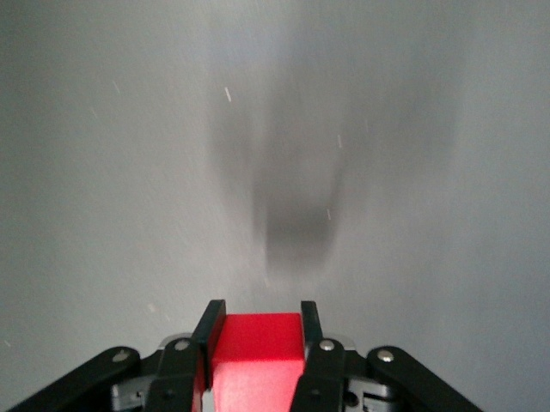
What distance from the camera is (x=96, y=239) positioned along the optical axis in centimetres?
21.2

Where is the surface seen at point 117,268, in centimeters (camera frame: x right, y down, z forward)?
(-10.5, 4.0, 21.7)

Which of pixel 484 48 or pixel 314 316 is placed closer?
pixel 314 316

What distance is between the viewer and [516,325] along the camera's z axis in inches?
8.91

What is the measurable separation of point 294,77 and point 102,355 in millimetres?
162

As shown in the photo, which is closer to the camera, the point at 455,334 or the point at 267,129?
the point at 267,129

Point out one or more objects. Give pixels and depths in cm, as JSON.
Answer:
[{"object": "red cube", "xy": [258, 352], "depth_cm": 12.3}]

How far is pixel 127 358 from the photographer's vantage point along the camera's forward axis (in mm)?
109

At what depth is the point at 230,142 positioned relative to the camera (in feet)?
0.65

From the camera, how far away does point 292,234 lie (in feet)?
0.69

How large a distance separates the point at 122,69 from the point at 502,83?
219 mm

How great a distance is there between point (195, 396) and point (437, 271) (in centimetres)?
17.9

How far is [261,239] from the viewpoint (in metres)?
0.21

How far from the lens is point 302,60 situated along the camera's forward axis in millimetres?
188

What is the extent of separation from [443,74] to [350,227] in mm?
104

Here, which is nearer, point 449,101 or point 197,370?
point 197,370

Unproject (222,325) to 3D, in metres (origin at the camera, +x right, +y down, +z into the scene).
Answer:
(-0.024, 0.051, 0.143)

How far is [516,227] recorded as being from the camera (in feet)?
0.69
